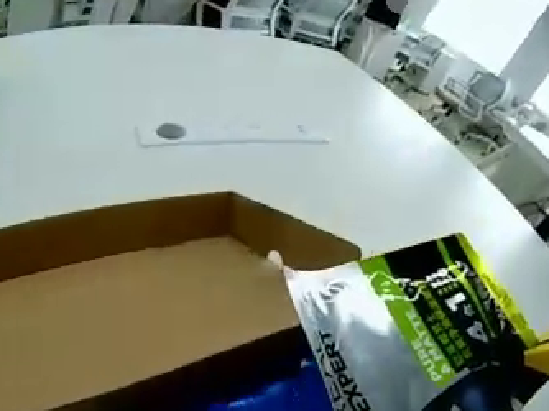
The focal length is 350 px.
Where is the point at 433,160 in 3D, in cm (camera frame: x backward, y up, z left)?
(-65.9, 10.3, -31.8)

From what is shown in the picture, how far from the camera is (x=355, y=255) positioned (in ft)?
0.648

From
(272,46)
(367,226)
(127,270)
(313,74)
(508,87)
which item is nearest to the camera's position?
(127,270)

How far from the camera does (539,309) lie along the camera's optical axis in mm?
402

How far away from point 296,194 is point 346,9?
3298 mm

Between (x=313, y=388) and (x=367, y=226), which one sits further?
(x=367, y=226)

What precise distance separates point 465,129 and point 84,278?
4.305 metres

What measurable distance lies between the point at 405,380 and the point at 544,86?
5.282 meters

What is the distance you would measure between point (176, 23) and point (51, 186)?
2.851m

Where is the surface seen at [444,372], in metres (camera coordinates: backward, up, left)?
(-0.133, -0.076, -0.078)

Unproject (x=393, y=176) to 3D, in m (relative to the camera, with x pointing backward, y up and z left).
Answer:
(-0.537, 0.050, -0.189)

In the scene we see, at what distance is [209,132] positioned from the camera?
1.540ft

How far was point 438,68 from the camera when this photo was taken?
13.125ft

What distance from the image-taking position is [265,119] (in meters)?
0.547

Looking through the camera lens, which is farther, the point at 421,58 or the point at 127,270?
the point at 421,58

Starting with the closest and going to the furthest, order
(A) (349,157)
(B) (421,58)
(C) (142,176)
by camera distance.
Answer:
(C) (142,176) → (A) (349,157) → (B) (421,58)

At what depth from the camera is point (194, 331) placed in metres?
0.169

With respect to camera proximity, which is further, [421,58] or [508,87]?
[421,58]

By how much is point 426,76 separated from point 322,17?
1870mm

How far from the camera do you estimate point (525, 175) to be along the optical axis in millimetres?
1881

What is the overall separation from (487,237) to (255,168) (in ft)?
1.297

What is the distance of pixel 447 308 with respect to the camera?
0.157 m

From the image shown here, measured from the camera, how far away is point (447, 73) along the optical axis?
156.65 inches
